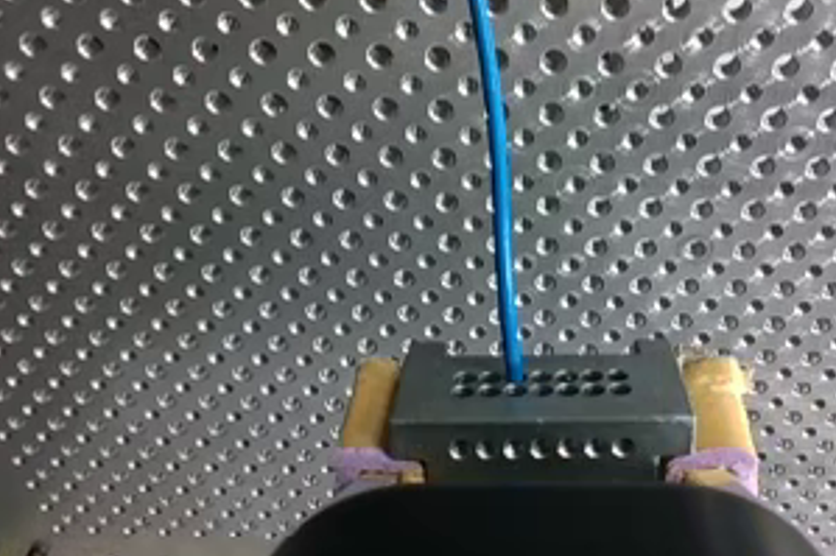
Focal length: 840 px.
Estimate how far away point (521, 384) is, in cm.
11.7
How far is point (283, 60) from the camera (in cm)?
29.3
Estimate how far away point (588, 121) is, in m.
0.31
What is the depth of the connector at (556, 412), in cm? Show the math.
True span ≈ 4.0 cm
Edge pixels: (390, 412), (689, 412)
Span in pixels = 689 − 390 = 299 px
Distance = focal length × true span ÷ span in pixels = 840 × 4.0 ÷ 299 = 11.2 cm
